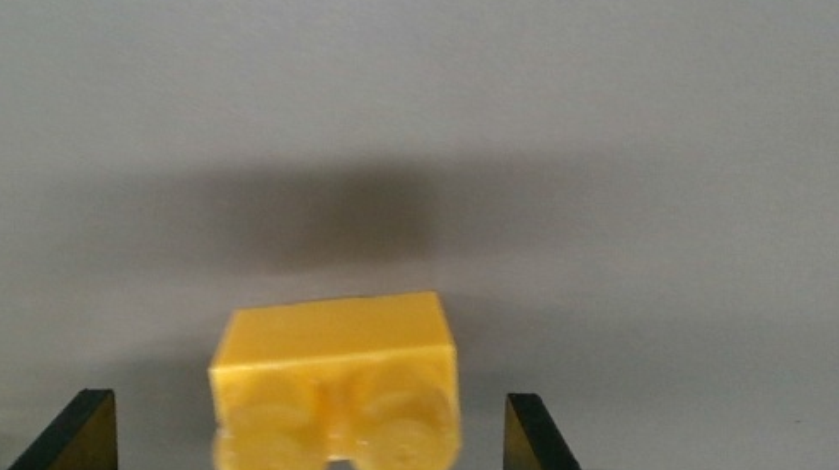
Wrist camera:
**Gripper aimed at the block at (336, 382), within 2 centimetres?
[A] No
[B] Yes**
B

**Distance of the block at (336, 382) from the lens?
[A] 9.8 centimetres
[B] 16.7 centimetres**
B

